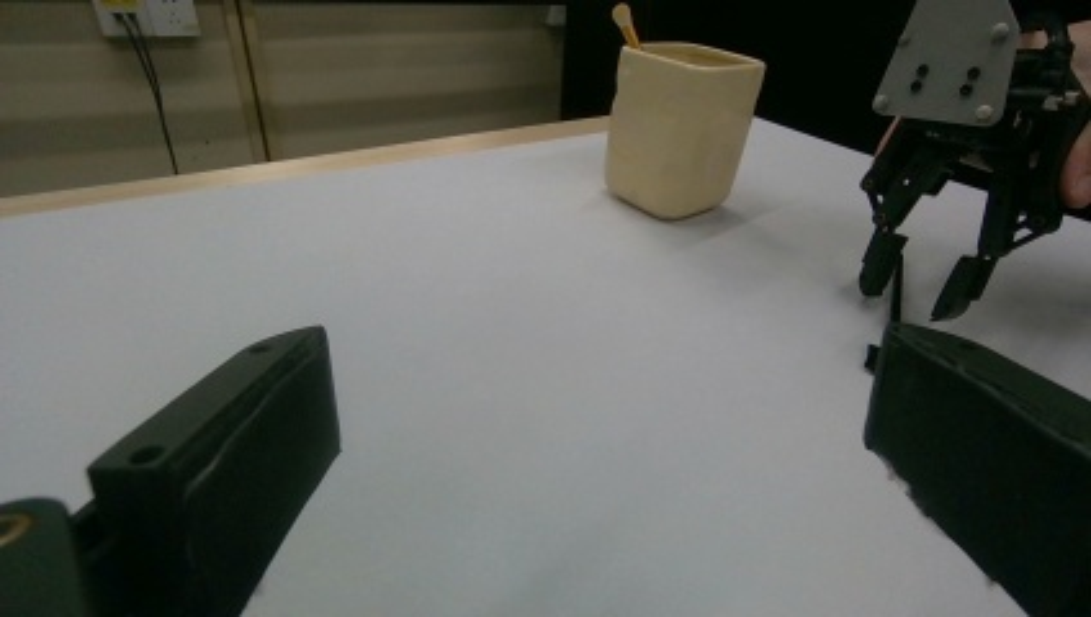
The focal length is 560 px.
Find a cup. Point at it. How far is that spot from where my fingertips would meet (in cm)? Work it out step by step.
Where the fingertips would meet: at (593, 346), depth ≈ 11.4 cm
Cup: at (678, 127), depth ≈ 37.4 cm
Ahead = object depth − fingertip depth = 37.4 − 11.4 = 26.0 cm
Right of the fingertips ≈ 7.9 cm
Down from the fingertips ≈ -13.0 cm
Total distance = √(ahead² + right² + down²) = √(26.0² + 7.9² + (-13.0)²) = 30.1 cm
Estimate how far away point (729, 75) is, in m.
0.358
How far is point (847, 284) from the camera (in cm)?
36.4
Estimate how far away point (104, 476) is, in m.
0.053
